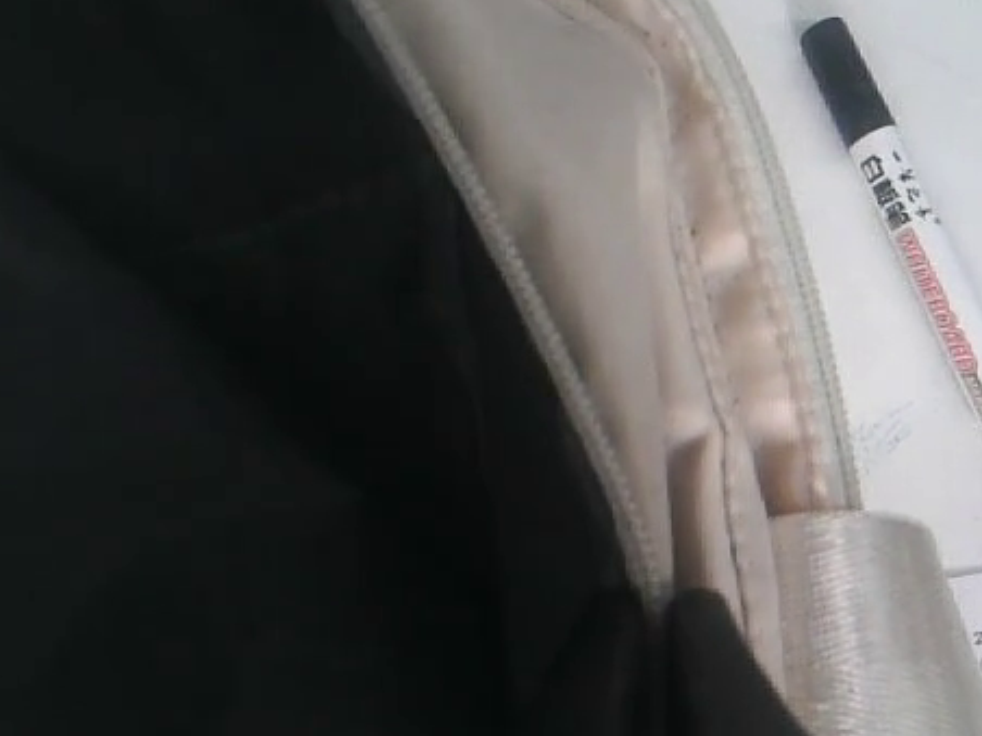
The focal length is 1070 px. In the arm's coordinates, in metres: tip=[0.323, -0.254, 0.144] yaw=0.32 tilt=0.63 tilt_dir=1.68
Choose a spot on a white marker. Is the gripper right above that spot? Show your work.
White marker: at (930, 257)
Spot straight below the gripper: (562, 666)
Offset right in the image: about 0.089 m
Offset up in the image: about 0.099 m
Image right, in the arm's axes = (cos(yaw), sin(yaw)) = (cos(0.32), sin(0.32)) = (0.949, 0.315)
Image up, in the arm's axes = (-sin(yaw), cos(yaw)) = (-0.315, 0.949)
Move = offset right * image right + offset up * image up = 0.089 * (0.949, 0.315) + 0.099 * (-0.315, 0.949) = (0.053, 0.122) m
Target = tip + move = (0.323, -0.254) + (0.053, 0.122) = (0.376, -0.132) m
Length of the move = sqrt(0.053^2 + 0.122^2) = 0.133 m
Lined up (within 0.02 m)? 0.133 >= 0.02, so no
